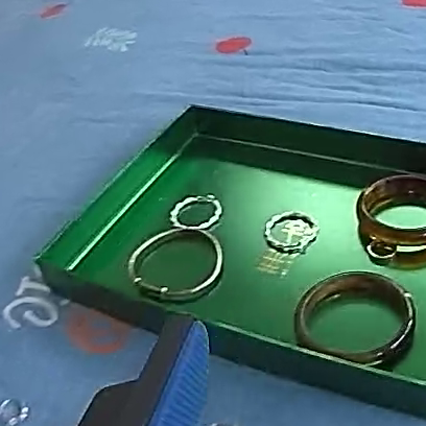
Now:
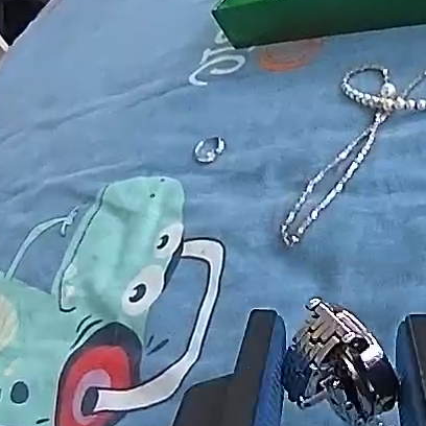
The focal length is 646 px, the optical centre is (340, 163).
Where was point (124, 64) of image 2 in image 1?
out of view
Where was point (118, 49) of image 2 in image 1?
out of view
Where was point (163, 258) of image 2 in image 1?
out of view
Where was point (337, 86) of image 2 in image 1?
hidden
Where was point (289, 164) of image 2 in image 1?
out of view
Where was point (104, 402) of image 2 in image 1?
out of view
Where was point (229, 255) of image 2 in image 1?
out of view
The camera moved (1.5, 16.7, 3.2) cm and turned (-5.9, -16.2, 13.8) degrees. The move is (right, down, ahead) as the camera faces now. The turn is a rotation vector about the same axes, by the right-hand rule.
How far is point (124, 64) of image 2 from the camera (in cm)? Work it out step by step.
Match in image 1: out of view, so can't triangulate
Estimated depth ≈ 55.1 cm
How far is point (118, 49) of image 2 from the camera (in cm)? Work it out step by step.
Match in image 1: out of view, so can't triangulate
Estimated depth ≈ 59.2 cm
